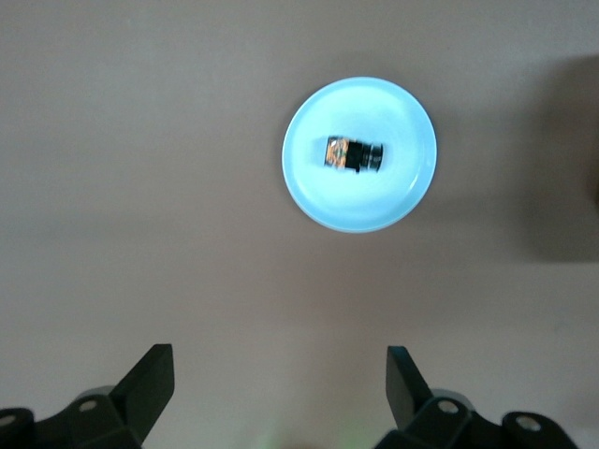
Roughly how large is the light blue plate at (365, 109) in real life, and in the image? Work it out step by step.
Actual span ≈ 18.7 cm
Edge pixels: (358, 78), (358, 232)
Span in the image = 232 − 78 = 154 px
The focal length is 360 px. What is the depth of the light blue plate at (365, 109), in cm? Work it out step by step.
Depth = focal length × actual span ÷ span in the image = 360 × 18.7 ÷ 154 = 43.7 cm
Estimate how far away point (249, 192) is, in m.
0.477
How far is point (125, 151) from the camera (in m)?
0.466
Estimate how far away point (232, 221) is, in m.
0.492
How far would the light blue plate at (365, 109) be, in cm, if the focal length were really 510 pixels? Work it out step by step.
Depth = focal length × actual span ÷ span in the image = 510 × 18.7 ÷ 154 = 61.9 cm
